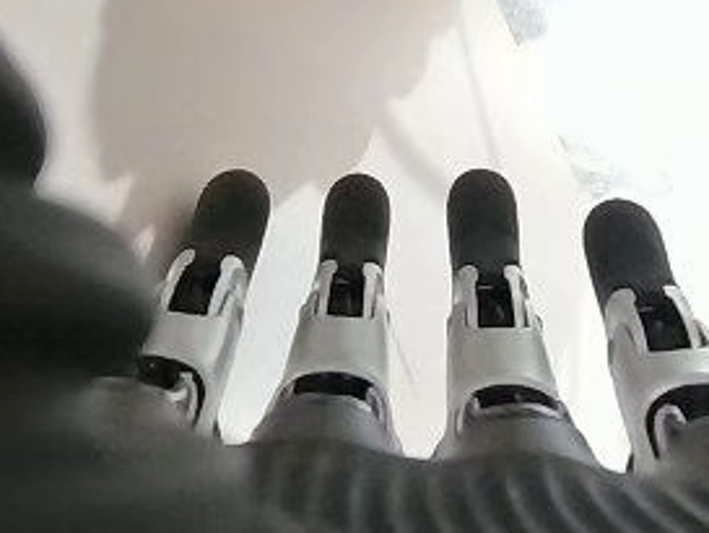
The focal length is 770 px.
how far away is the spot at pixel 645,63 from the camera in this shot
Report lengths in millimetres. Maybe 518 millimetres.
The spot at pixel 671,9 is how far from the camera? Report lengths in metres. Roughly 0.500 metres.
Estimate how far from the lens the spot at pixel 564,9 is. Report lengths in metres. 0.521 metres.
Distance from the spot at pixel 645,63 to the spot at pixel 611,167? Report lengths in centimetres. My estimate is 7.6 centimetres.
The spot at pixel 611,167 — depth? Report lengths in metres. Estimated at 0.552 metres.
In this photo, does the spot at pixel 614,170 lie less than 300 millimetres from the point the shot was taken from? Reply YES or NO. NO
